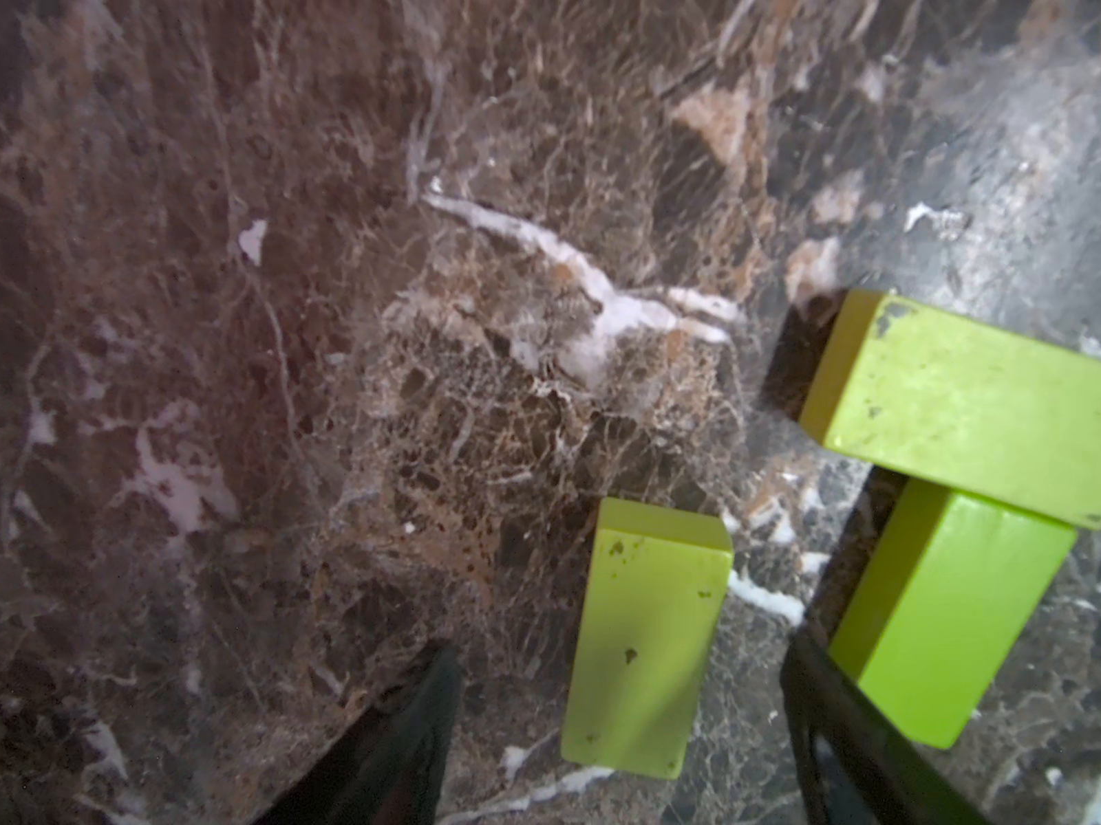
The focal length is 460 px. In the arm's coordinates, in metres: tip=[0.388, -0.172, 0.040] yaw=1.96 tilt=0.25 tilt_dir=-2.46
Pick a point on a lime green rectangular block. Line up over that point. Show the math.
Lime green rectangular block: at (646, 636)
Where the gripper would land: (622, 631)
Gap right in the picture ~ 0.006 m
Gap up in the picture ~ -0.001 m
Picture right, in the arm's axes = (cos(yaw), sin(yaw)) = (cos(1.96), sin(1.96)) = (-0.379, 0.925)
Picture up, in the arm's axes = (-sin(yaw), cos(yaw)) = (-0.925, -0.379)
Move = gap right * picture right + gap up * picture up = 0.006 * (-0.379, 0.925) + (-0.001) * (-0.925, -0.379) = (-0.001, 0.006) m
New position = tip + move = (0.388, -0.172) + (-0.001, 0.006) = (0.387, -0.166) m
Length of the move = sqrt((-0.001)**2 + 0.006**2) = 0.006 m
Lined up before the move (within 0.02 m)? 0.006 < 0.02, so yes
